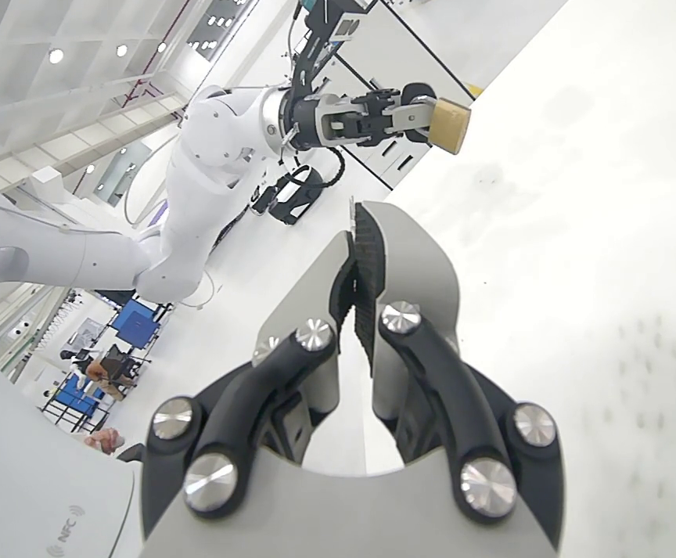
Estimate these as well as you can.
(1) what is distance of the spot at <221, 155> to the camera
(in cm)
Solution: about 41.0 cm
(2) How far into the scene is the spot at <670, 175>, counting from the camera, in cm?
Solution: about 24.5 cm
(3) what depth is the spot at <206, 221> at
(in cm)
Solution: about 49.1 cm
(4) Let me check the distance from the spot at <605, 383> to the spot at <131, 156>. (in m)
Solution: about 6.731 m
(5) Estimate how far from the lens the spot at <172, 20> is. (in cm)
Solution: about 544.0 cm
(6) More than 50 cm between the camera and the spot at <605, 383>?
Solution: no
